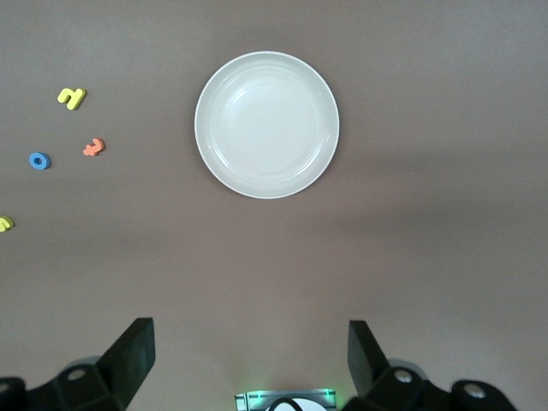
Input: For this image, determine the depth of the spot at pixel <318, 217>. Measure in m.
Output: 0.520 m
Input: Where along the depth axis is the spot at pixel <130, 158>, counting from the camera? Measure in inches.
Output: 19.2 in
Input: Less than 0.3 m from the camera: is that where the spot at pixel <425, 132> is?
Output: no
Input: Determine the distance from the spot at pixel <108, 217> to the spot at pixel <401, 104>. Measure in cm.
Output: 47.1 cm
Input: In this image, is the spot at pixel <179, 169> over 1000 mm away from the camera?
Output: no
